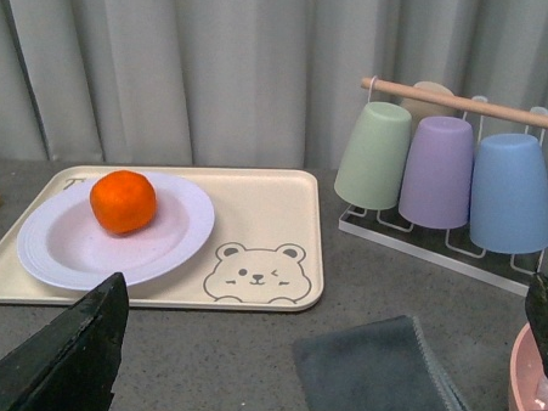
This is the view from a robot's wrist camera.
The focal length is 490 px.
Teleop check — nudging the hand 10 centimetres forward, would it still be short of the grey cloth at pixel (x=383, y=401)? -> yes
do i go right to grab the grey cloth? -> yes
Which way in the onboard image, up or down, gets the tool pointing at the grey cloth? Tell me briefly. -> Down from the camera's view.
